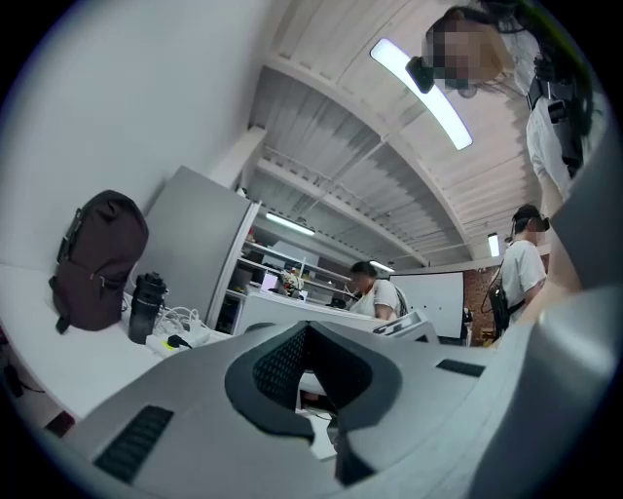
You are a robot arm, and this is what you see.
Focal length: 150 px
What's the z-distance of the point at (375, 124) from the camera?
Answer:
The camera is 1.154 m from the point at (375, 124).
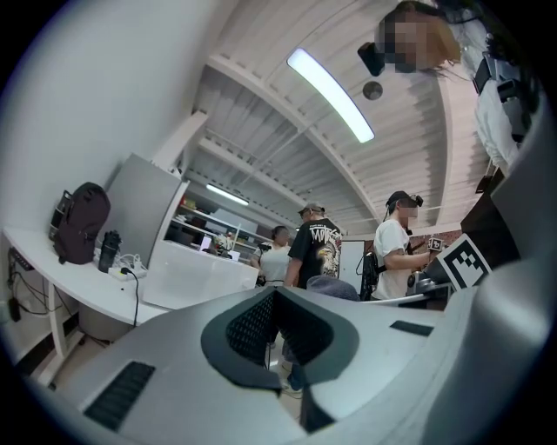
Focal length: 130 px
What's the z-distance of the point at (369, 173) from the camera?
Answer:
The camera is 2.108 m from the point at (369, 173).
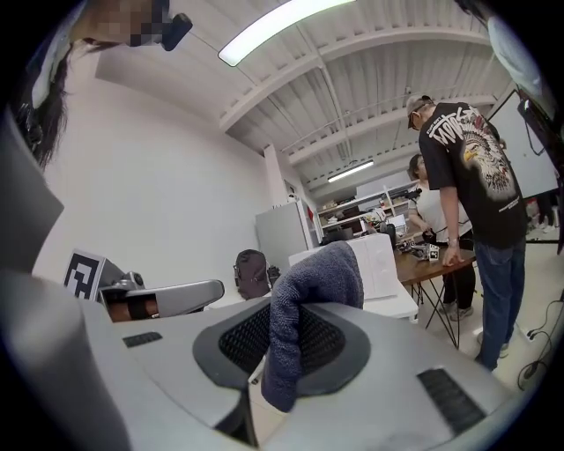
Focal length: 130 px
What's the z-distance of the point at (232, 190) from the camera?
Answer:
The camera is 1.394 m from the point at (232, 190).
